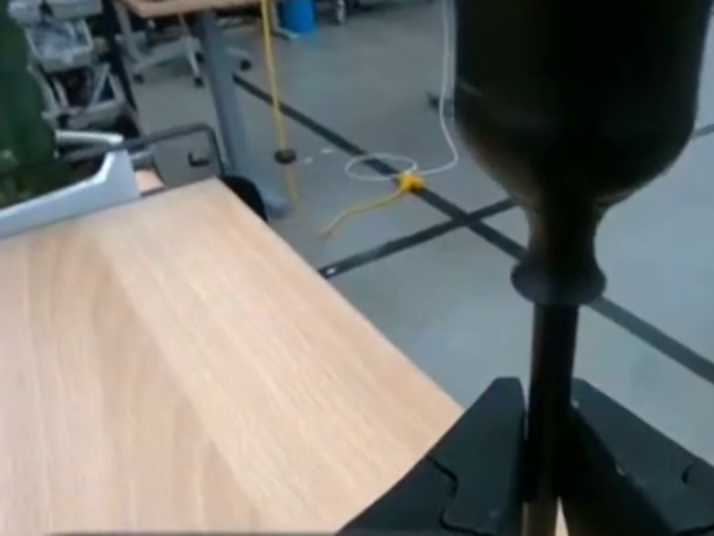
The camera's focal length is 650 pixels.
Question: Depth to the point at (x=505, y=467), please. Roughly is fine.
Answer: 70 millimeters.

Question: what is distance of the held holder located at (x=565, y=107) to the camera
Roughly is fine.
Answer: 70 millimeters.

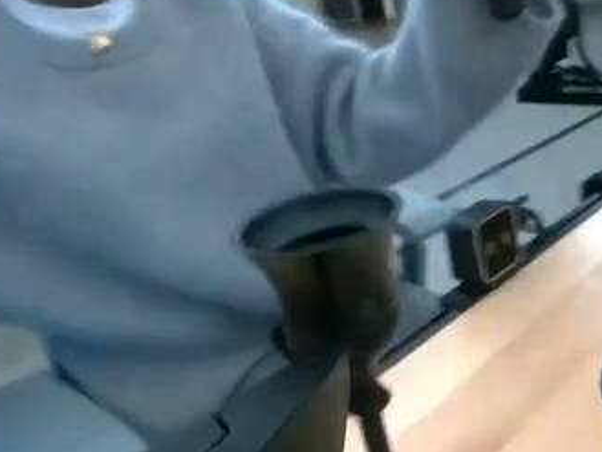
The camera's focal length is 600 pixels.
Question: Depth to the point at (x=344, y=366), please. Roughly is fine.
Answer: 100 millimeters.

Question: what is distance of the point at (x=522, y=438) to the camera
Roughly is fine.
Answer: 266 millimeters.

